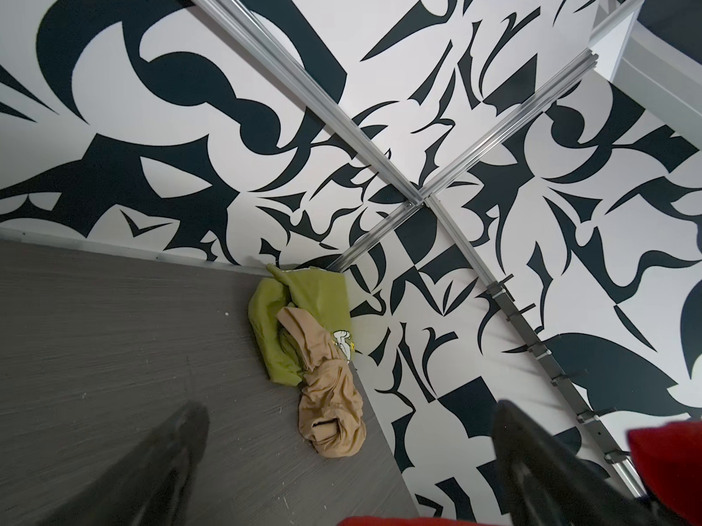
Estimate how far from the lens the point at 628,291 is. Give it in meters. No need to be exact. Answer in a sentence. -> The distance between the lens and the point at 628,291 is 0.66 m.
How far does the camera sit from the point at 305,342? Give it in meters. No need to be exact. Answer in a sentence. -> The camera is separated from the point at 305,342 by 0.63 m.
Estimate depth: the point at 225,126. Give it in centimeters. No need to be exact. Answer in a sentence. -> The depth of the point at 225,126 is 45 cm.
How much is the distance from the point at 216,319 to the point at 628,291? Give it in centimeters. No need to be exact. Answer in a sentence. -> A straight line from the point at 216,319 to the point at 628,291 would be 88 cm long.
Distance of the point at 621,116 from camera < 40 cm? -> No.
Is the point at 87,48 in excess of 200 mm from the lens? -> Yes.
